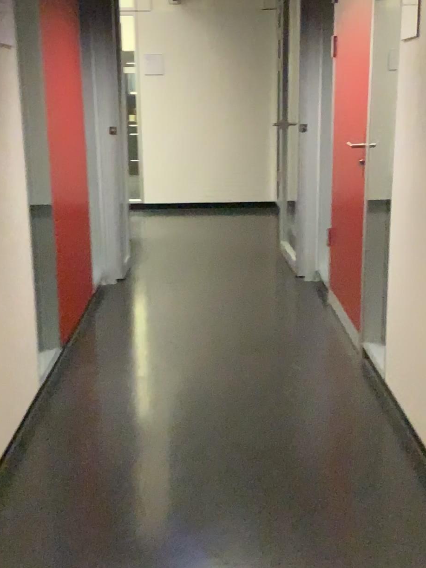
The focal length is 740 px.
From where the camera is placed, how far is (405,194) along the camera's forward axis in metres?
2.84

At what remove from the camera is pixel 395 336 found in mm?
2856

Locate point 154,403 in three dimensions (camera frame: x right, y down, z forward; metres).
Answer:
(-0.25, 0.52, 3.25)

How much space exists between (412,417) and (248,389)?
2.80ft

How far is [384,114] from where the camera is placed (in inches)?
132

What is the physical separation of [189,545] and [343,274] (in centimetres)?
196

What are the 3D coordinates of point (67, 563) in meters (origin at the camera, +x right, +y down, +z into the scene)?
(-0.42, 0.80, 2.16)

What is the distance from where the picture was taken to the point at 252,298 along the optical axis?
15.9 ft

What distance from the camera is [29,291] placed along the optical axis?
10.3 ft

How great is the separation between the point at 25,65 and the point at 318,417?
194 centimetres

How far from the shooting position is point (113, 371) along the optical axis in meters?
3.62

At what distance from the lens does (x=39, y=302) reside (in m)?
3.40

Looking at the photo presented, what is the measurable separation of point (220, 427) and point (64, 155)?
168 centimetres

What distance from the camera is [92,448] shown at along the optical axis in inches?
112

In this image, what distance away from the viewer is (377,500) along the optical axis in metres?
2.47

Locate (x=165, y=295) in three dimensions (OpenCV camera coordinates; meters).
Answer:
(-0.31, 0.07, 4.88)
